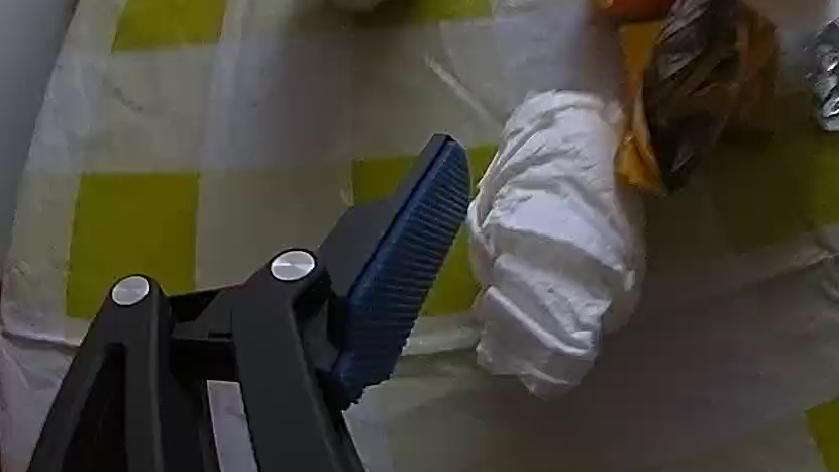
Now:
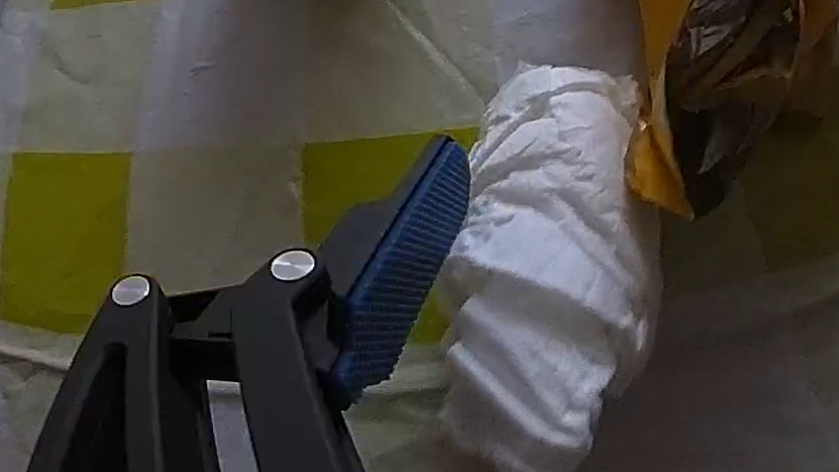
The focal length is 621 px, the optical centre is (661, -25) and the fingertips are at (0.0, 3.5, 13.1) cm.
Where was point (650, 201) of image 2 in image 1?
[635, 184]
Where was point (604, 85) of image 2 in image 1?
[596, 105]
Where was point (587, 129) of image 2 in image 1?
[584, 135]
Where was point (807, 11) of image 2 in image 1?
[750, 42]
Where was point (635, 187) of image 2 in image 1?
[623, 174]
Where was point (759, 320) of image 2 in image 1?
[726, 289]
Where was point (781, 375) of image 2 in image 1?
[741, 335]
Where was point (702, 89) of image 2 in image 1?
[670, 105]
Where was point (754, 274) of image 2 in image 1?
[720, 254]
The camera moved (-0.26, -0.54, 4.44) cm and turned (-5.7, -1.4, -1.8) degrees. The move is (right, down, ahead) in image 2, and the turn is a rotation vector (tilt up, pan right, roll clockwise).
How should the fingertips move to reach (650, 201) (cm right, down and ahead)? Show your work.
Same point in image 1: (635, 184)
Lens distortion: small
With the camera's turn undone = (635, 184) rotated by (5.7, 1.4, 1.8) degrees = (645, 116)
Shift in y = 116 - 201 = -85 px
Pixels from centre = 116 - (-25) = 141 px
Depth = (focal length * move down - pixels from centre * move ahead) / shift = (621 * (-0.54) - 141 * 4.44) / (-85) = (-335.34 - 626.04) / (-85) = -961.38 / (-85) = 11.3 cm
Right of the camera: about -0.2 cm
Down from the camera: about 4.3 cm
From the fingertips = (right, down, depth) - fingertips = (-0.2, 4.3, 11.3) - (0.0, 3.5, 13.1) = (-0.2, 0.8, -1.8) cm
If I closed now, would that point be between the fingertips? yes
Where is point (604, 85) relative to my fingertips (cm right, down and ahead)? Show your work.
Same point in image 1: (596, 105)
Lens distortion: small
With the camera's turn undone = (596, 105) rotated by (5.7, 1.4, 1.8) degrees = (609, 40)
Shift in y = 40 - 85 = -45 px
Pixels from centre = 40 - (-25) = 65 px
Depth = (focal length * move down - pixels from centre * move ahead) / shift = (621 * (-0.54) - 65 * 4.44) / (-45) = (-335.34 - 288.6) / (-45) = -623.94 / (-45) = 13.9 cm
Right of the camera = (x - centre x) * depth / focal length = (604 - 661) * 13.9 / 621 = -1.3 cm
Down from the camera = (y - centre y) * depth / focal length = (85 - (-25)) * 13.9 / 621 = 2.5 cm
From the fingertips = (right, down, depth) - fingertips = (-1.3, 2.5, 13.9) - (0.0, 3.5, 13.1) = (-1.3, -1.0, 0.8) cm
If I closed now, would that point be between the fingertips? maybe
